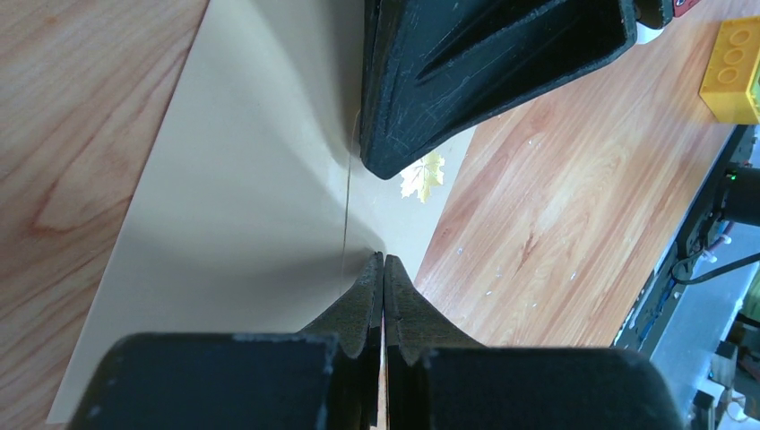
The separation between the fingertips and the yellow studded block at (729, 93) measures 36 cm.
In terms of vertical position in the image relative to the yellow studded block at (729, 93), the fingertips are further down.
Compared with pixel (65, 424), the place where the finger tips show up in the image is higher.
